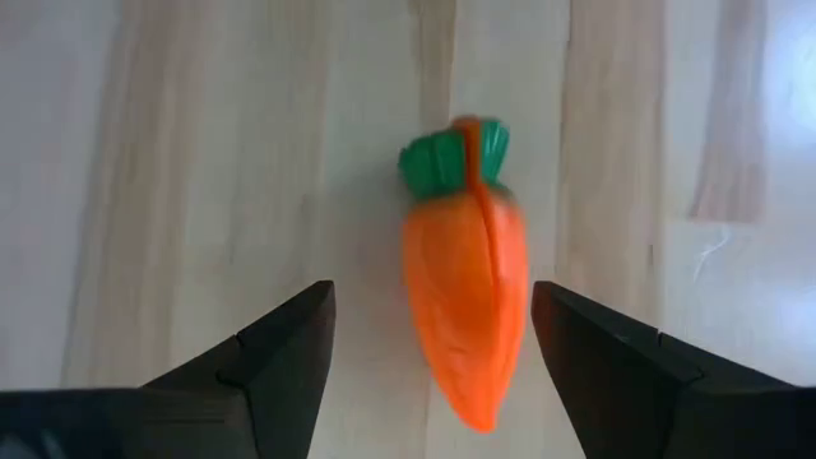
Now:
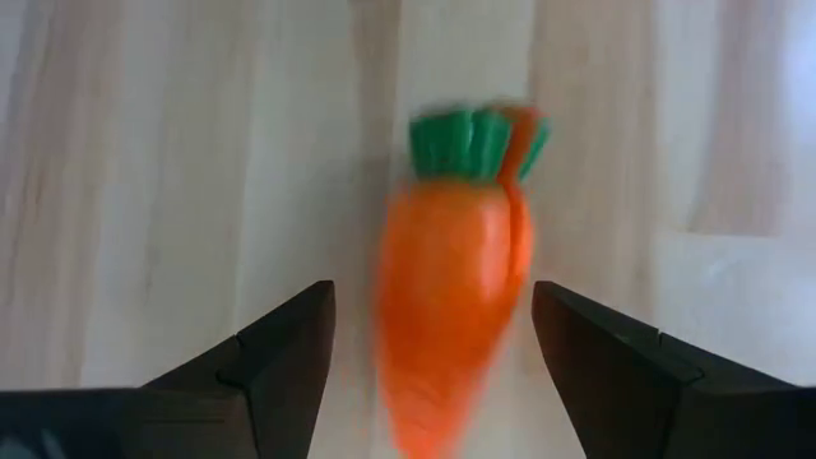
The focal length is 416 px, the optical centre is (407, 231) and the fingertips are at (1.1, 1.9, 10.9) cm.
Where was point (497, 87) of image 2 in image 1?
[535, 94]
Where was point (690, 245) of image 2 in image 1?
[692, 232]
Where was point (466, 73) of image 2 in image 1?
[508, 82]
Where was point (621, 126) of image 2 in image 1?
[635, 130]
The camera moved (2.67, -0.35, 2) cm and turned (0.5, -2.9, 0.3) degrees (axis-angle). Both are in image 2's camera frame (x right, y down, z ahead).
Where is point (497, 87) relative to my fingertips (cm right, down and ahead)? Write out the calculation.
Match in image 1: (535, 94)
Lens distortion: small
Without the rotation = (535, 94) rotated by (-0.5, 2.9, -0.3) degrees = (557, 95)
Disparity in x = 557 − 497 = 60 px
Pixels from centre = 557 − 407 = 150 px
Depth = (focal length × move right − pixels from centre × move ahead) ÷ disparity = (416 × 2.67 − 150 × 2) ÷ 60 = (1110.72 − 300) ÷ 60 = 810.72 ÷ 60 = 13.5 cm
Right of the camera = (x − centre x) × depth ÷ focal length = (497 − 407) × 13.5 ÷ 416 = 2.9 cm
Down from the camera = (y − centre y) × depth ÷ focal length = (87 − 231) × 13.5 ÷ 416 = -4.7 cm
Offset = (right, down, depth) − fingertips = (2.9, -4.7, 13.5) − (1.1, 1.9, 10.9) = (1.8, -6.6, 2.6) cm
Would closing now pinch that exact spot? no
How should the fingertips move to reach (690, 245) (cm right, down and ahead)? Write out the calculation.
Match in image 1: (692, 232)
Lens distortion: small
Without the rotation = (692, 232) rotated by (-0.5, 2.9, -0.3) degrees = (724, 234)
Disparity in x = 724 − 690 = 34 px
Pixels from centre = 724 − 407 = 317 px
Depth = (focal length × move right − pixels from centre × move ahead) ÷ disparity = (416 × 2.67 − 317 × 2) ÷ 34 = (1110.72 − 634) ÷ 34 = 476.72 ÷ 34 = 14.0 cm
Right of the camera ≈ 9.7 cm
Down from the camera ≈ 0.5 cm
Offset = (right, down, depth) − fingertips = (9.7, 0.5, 14.0) − (1.1, 1.9, 10.9) = (8.6, -1.4, 3.1) cm
Would closing now pinch that exact spot? no
